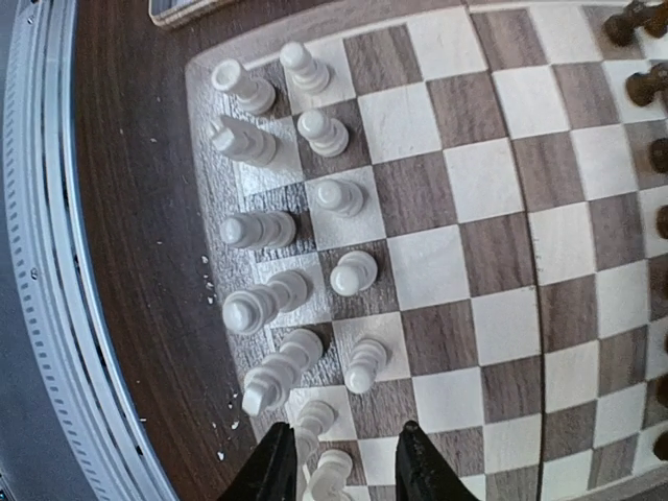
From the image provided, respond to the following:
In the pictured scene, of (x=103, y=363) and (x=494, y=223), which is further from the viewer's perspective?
(x=103, y=363)

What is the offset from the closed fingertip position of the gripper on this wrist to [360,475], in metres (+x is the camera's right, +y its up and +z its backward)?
(0.009, -0.060, -0.062)

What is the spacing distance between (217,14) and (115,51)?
0.306 feet

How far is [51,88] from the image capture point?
21.8cm

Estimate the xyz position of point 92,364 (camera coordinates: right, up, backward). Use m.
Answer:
(-0.195, -0.092, -0.222)

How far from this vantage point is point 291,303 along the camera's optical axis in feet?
0.465

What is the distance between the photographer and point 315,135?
121 millimetres

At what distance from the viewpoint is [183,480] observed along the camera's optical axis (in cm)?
21.3

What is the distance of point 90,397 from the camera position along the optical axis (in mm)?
227

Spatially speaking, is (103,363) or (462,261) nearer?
(462,261)

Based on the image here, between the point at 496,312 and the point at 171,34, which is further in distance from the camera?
the point at 171,34

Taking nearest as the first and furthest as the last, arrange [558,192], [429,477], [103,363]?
[429,477], [558,192], [103,363]

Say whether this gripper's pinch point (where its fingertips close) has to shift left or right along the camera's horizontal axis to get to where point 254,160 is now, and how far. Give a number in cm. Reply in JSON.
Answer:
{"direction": "left", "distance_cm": 3.8}

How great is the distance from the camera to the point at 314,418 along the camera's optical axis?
0.145m

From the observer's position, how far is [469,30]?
12.8 centimetres

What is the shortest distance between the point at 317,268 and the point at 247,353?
0.182 ft

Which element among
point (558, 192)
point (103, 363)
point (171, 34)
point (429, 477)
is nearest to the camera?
point (429, 477)

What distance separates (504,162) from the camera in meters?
0.130

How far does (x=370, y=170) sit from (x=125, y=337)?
19.9cm

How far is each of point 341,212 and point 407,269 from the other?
0.035 metres

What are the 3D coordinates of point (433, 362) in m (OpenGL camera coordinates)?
(0.040, -0.049, -0.142)

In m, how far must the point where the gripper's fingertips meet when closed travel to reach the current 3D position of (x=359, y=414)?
0.064

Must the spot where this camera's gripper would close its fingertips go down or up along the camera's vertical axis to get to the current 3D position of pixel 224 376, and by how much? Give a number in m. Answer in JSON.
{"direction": "down", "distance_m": 0.022}

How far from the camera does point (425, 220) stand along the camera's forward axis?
0.139 meters

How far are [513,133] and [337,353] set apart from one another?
0.120 m

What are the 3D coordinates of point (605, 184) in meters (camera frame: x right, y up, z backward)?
(0.114, 0.027, -0.120)

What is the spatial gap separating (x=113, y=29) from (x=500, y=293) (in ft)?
1.028
